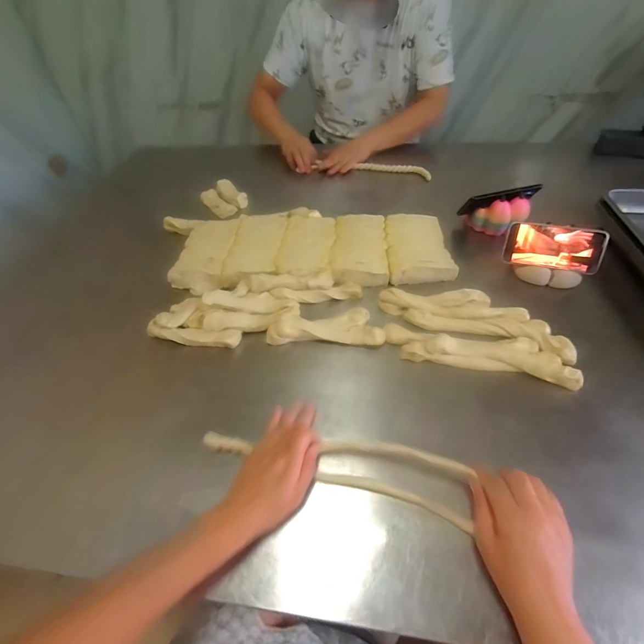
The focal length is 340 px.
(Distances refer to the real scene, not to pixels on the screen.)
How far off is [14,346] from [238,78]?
4.492 feet

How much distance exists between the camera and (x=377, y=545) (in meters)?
0.379

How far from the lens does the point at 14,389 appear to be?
72.6cm

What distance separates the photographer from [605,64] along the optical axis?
4.286ft

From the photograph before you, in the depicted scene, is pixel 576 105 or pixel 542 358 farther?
pixel 576 105

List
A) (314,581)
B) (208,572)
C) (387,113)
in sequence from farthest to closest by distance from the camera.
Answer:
(387,113) → (314,581) → (208,572)

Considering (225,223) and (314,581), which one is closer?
(314,581)

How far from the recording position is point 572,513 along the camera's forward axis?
382mm

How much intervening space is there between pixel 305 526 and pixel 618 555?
12.93 inches

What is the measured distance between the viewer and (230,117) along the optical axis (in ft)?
4.869

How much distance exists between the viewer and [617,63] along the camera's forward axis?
1298 millimetres

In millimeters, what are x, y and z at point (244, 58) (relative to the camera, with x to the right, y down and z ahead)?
(-321, -1098, 1436)

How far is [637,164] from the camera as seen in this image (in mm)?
1091

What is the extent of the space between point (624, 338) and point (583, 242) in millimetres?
175

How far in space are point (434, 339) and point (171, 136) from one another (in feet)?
5.595

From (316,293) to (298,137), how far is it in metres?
0.586

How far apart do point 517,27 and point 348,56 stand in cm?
72.4

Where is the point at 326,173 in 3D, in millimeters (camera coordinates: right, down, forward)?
(12, -416, 967)

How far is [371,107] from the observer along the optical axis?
3.633ft

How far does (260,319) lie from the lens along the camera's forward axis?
1.897ft

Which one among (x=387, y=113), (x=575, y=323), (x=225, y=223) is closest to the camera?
(x=575, y=323)

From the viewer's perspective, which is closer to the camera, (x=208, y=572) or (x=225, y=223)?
(x=208, y=572)

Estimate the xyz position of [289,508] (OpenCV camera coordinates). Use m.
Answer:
(-0.035, 0.202, 0.373)
